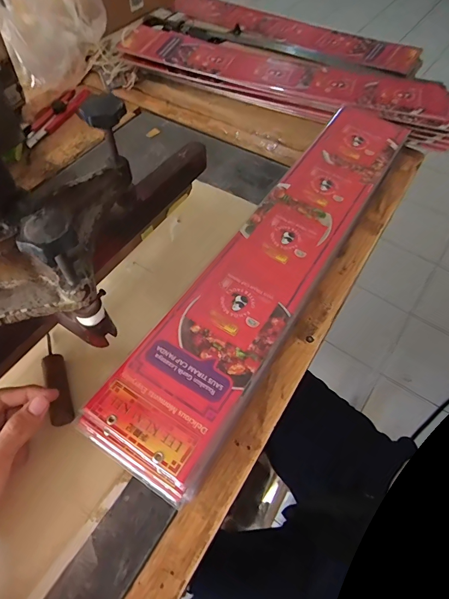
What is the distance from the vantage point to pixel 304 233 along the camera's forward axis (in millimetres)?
446

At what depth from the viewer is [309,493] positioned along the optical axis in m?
0.582

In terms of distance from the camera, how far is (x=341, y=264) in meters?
0.469

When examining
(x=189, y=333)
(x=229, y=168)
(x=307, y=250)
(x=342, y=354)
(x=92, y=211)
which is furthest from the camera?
(x=342, y=354)

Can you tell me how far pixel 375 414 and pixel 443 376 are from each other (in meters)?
0.338

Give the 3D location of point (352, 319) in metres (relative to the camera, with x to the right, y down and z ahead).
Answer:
(0.518, 0.081, 1.524)

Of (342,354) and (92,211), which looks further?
(342,354)

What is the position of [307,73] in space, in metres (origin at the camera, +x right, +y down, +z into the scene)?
(0.144, -0.390, 0.650)

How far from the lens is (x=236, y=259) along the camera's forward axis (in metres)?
0.420

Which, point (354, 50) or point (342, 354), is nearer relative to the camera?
point (354, 50)

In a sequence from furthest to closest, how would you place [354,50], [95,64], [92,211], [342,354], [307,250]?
1. [342,354]
2. [354,50]
3. [95,64]
4. [307,250]
5. [92,211]

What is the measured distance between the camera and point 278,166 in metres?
0.562

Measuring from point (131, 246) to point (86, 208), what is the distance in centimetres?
10.2

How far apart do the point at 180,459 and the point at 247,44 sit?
2.571 ft

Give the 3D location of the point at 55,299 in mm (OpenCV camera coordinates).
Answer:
(-122, 0, 272)

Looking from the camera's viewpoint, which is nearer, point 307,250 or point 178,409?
point 178,409

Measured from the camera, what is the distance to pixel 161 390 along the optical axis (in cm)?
33.3

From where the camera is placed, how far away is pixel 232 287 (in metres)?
0.400

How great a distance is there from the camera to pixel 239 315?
0.382m

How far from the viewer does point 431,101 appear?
2.052 feet

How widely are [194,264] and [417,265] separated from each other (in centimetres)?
150.0

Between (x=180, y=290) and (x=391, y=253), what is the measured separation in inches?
58.69

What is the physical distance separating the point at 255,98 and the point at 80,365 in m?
0.519
